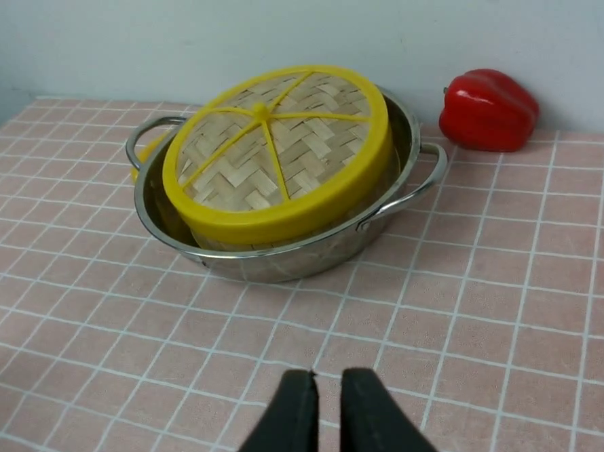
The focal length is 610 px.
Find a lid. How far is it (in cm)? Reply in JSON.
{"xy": [276, 160], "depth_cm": 53.4}
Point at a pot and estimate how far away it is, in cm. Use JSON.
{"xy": [285, 263], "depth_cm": 51.8}
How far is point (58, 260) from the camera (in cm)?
67.1
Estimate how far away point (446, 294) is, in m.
0.52
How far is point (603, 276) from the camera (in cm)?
49.1
